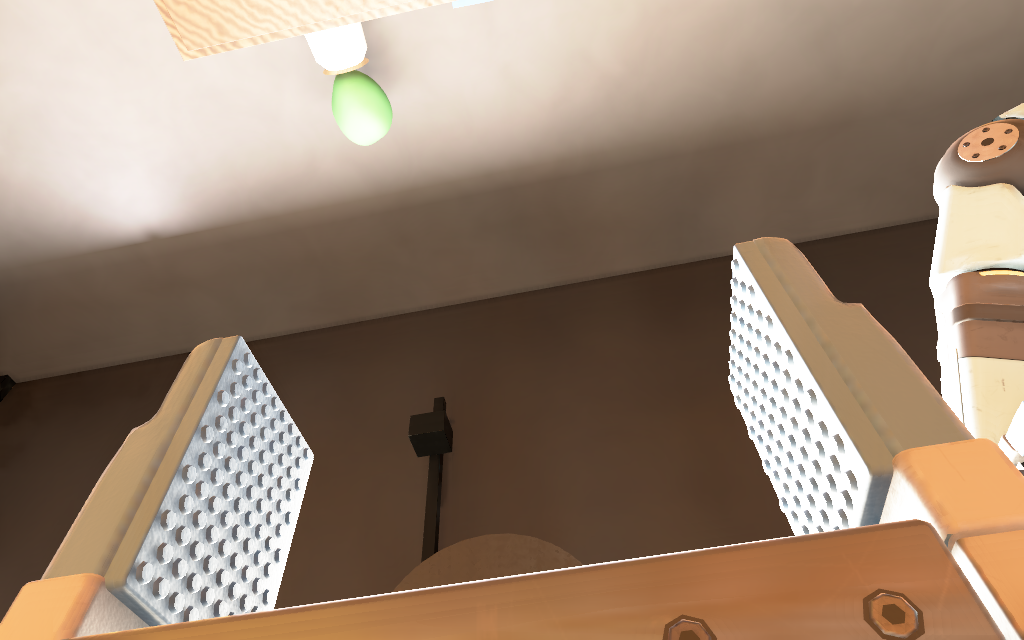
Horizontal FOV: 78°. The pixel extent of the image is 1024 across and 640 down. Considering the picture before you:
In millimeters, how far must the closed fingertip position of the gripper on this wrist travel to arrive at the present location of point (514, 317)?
3551

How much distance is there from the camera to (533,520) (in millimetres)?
2610

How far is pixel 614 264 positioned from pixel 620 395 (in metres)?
0.994

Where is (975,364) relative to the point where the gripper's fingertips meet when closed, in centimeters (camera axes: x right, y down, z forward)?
(33.5, 2.3, 32.0)

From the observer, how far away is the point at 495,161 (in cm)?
332.3

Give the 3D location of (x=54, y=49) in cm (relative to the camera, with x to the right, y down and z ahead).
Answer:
(-210.2, -124.3, 289.8)

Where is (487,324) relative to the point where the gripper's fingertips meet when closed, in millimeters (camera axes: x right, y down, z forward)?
(-140, 18, 3549)

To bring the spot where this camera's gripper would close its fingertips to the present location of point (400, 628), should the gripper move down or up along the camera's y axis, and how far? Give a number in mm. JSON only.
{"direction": "down", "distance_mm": 22}

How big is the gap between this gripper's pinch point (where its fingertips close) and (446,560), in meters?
1.496

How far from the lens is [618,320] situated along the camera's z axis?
3.484 m

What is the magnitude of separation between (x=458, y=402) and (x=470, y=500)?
610 mm

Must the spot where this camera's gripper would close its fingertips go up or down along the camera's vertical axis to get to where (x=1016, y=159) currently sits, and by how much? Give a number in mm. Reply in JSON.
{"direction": "up", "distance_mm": 141}

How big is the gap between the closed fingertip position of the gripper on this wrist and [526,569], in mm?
1436

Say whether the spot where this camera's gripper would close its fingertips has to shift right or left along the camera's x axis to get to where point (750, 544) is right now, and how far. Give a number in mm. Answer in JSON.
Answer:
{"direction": "right", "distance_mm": 27}

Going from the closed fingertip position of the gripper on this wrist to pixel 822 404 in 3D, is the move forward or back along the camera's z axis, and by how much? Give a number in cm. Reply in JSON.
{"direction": "back", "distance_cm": 4.5}

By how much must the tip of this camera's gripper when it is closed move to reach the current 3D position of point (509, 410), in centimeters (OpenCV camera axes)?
(-1.0, 43.9, 298.5)

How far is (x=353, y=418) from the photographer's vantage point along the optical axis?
10.775 ft

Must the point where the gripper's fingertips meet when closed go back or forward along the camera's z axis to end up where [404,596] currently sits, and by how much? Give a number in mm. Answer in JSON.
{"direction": "back", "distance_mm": 65}

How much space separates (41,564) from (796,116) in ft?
13.966

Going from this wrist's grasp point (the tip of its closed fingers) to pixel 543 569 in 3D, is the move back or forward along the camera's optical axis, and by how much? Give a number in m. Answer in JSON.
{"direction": "forward", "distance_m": 1.312}
